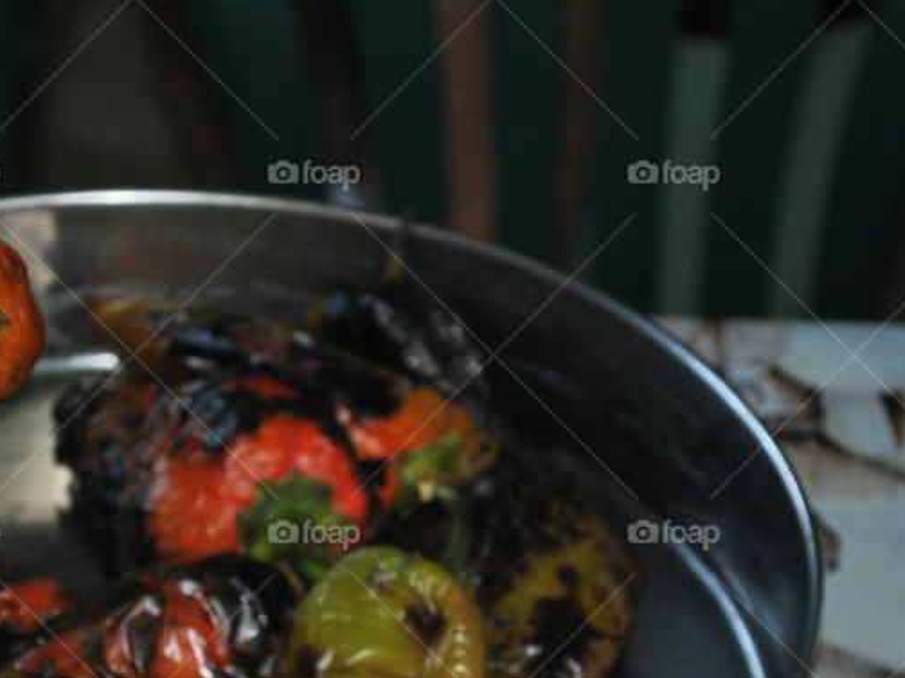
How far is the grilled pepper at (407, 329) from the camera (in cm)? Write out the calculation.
Opposite edges: (306, 314), (485, 391)
Physical size ≈ 4.7 cm
Apparent size = √((485 - 306)² + (391 - 314)²) = 195 px
Focal length ≈ 4090 px
Depth = focal length × physical size / apparent size = 4090 × 4.7 / 195 = 98.6 cm
